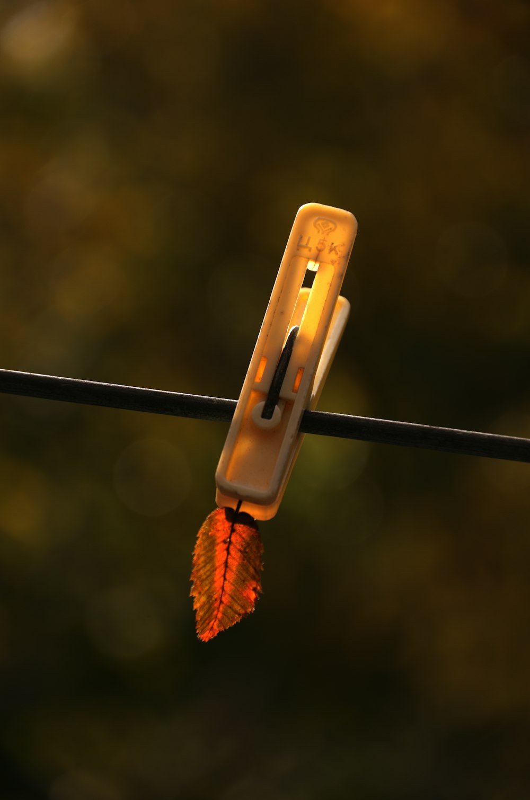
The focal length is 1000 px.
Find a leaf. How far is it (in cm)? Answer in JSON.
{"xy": [225, 570], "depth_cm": 24.2}
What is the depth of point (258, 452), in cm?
24.0
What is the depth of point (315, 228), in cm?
25.2
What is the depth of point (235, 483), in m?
0.237
